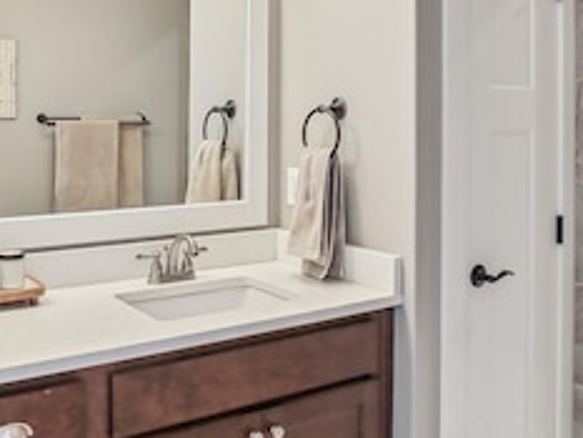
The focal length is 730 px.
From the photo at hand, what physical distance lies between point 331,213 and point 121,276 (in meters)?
0.67

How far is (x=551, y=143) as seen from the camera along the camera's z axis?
2483mm

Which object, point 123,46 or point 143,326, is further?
point 123,46

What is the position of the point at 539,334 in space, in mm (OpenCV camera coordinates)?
(796, 366, 2532)

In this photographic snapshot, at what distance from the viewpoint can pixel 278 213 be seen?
2.55 meters

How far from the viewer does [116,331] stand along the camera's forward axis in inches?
67.2

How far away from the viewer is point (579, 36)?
2.48 meters

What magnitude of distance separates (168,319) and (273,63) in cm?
94

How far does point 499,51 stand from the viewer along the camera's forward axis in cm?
228

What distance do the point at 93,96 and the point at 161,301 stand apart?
0.65 m

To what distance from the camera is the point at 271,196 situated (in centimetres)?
253

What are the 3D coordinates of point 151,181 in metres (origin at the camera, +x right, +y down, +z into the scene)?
(-0.45, -0.12, 2.28)

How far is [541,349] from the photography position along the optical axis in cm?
255

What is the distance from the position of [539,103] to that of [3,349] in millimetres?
1791

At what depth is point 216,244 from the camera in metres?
2.41

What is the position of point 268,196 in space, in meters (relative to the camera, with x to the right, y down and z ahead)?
(-0.09, -0.08, 2.52)

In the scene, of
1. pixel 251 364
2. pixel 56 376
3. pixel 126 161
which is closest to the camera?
pixel 56 376

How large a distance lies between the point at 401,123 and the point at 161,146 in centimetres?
75

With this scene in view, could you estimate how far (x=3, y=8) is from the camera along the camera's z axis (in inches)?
76.9

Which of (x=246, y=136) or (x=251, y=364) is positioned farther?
(x=246, y=136)

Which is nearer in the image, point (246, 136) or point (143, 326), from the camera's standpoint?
point (143, 326)

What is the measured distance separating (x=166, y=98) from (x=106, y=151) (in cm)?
27

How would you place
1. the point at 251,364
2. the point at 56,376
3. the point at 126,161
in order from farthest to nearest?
the point at 126,161
the point at 251,364
the point at 56,376
